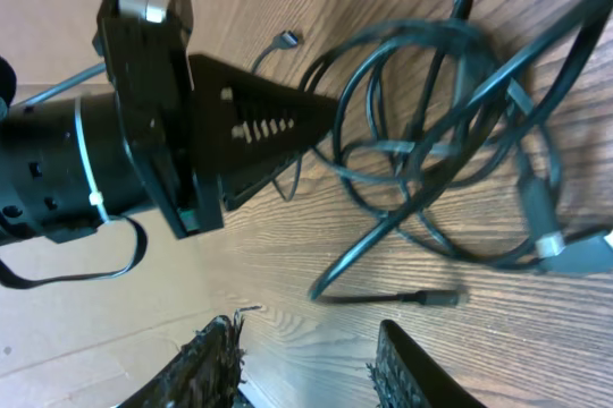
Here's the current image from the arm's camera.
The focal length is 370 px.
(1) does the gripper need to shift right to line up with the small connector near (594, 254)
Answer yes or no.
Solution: Yes
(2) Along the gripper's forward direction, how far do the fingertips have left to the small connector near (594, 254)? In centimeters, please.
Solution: 5.6
